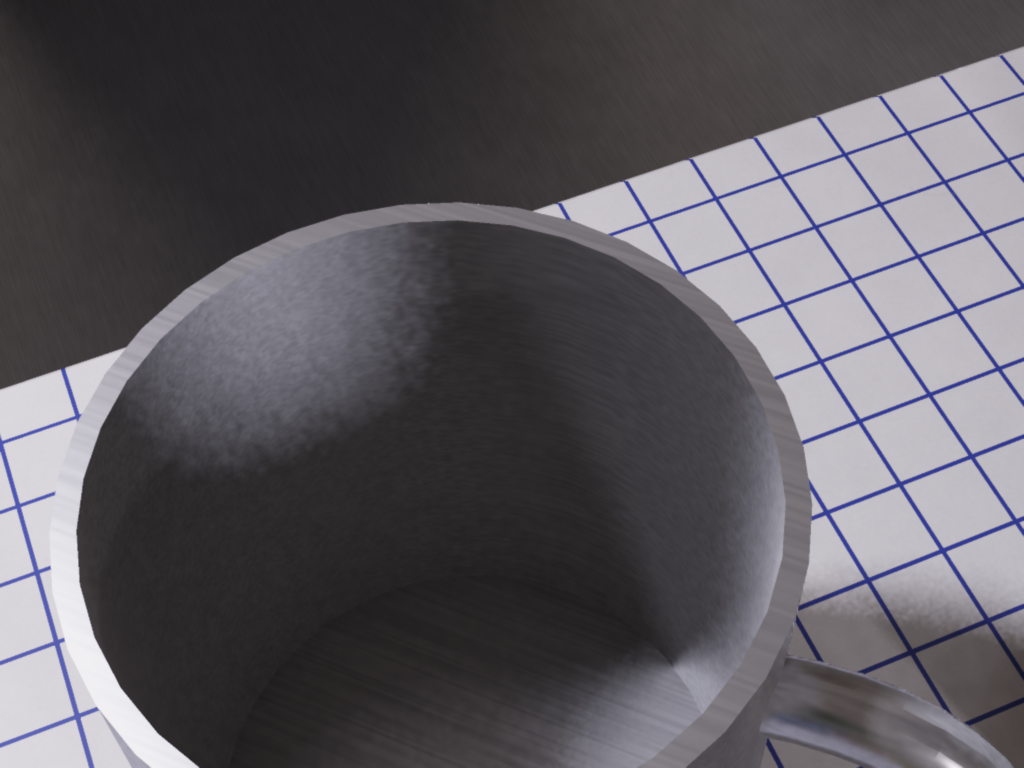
[INFO] farther of pixel (x=617, y=609) and pixel (x=939, y=146): pixel (x=939, y=146)
[INFO] pixel (x=407, y=632) rearward offset from pixel (x=751, y=482): 7.7 cm
[INFO] pixel (x=454, y=517) distance to camera: 27.7 cm
